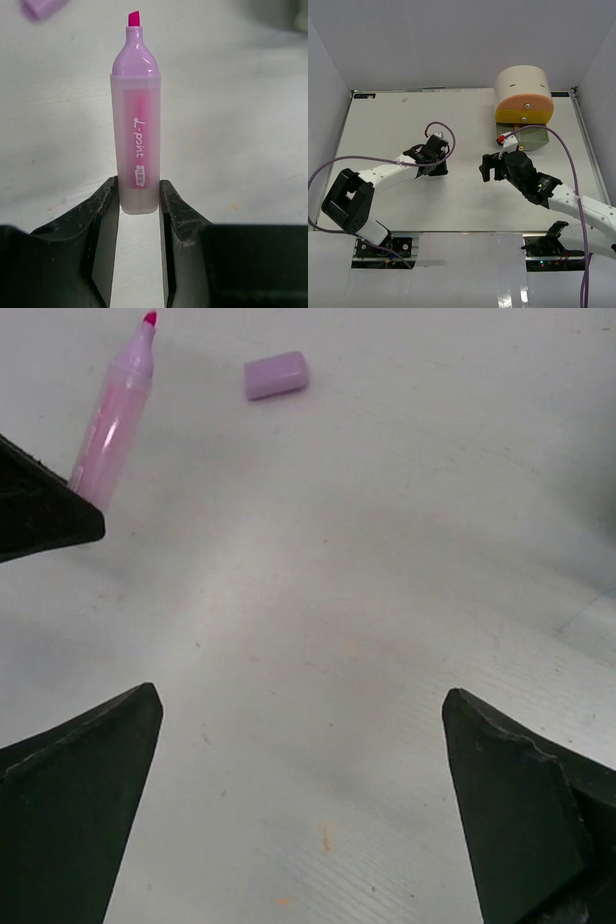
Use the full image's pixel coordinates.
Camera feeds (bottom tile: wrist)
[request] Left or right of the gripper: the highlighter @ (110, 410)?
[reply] left
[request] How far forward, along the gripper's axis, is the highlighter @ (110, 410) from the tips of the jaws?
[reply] 0.129 metres
